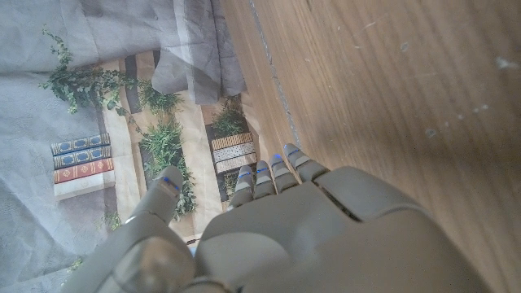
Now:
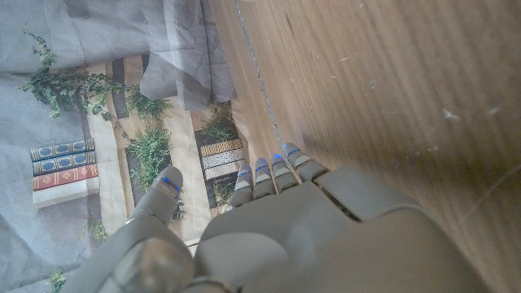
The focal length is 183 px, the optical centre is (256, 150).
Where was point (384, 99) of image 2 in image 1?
[419, 61]
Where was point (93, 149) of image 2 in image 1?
[108, 143]
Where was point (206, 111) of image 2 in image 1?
[216, 104]
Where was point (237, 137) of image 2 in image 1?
[247, 130]
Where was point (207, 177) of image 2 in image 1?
[219, 170]
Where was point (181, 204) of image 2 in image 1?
[193, 197]
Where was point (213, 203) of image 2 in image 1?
[225, 196]
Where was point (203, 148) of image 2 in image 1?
[213, 142]
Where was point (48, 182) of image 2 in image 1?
[67, 176]
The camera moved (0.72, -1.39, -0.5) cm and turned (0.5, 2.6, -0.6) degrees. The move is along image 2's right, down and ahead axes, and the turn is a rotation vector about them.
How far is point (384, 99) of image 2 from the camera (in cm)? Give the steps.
In image 1: (419, 61)
Lens distortion: small, but non-square pixels can throw off triangulation
Depth by eye ≈ 10.2 cm
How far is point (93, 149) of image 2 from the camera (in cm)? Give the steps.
In image 1: (108, 143)
Lens distortion: small
With the camera's turn undone = (108, 143) rotated by (-0.5, -2.6, 0.6) degrees = (94, 143)
Parallax in y = 143 - 149 = -6 px, too small to triangulate
Depth by eye ≈ 47.0 cm
